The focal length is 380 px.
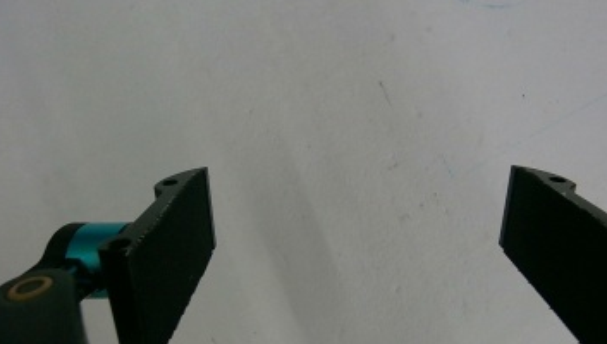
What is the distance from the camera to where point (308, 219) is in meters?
0.190

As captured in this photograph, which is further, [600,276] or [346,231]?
[346,231]

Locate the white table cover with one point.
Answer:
(315, 62)

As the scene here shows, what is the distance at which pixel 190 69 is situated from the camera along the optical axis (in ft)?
0.626

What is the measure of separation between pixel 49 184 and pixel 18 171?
1.6cm

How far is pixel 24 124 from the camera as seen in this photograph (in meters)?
0.182

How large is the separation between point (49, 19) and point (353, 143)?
164mm

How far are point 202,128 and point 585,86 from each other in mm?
217

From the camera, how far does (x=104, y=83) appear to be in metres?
0.187

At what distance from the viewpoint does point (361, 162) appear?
19.5 cm

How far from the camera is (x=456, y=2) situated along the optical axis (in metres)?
0.206

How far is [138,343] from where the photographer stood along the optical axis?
6.7 centimetres

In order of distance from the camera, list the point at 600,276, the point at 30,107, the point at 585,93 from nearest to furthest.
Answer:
the point at 600,276 → the point at 30,107 → the point at 585,93

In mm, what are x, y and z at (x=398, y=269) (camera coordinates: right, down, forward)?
(49, 50, 192)

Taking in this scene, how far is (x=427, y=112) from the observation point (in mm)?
199

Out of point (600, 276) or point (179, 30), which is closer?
point (600, 276)

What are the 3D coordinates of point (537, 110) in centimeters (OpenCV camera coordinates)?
(13.3, -3.5, 20.5)

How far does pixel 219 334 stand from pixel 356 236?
0.082 metres
